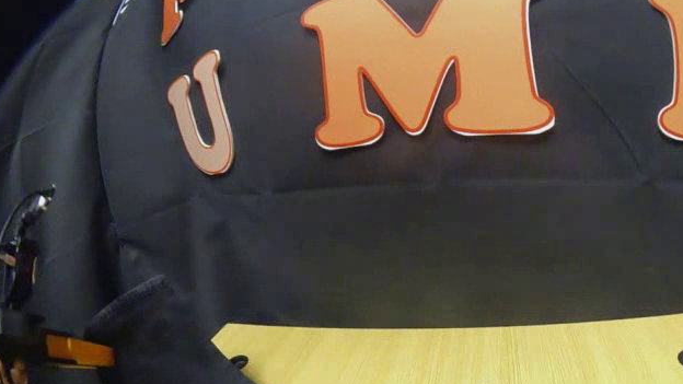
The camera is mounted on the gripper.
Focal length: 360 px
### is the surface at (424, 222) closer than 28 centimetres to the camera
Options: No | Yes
No

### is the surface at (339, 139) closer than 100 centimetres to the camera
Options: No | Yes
Yes

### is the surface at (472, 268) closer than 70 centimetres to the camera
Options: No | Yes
Yes

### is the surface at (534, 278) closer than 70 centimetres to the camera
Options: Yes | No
Yes

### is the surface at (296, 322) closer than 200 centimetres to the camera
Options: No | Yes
Yes

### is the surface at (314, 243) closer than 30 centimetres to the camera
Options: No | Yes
No

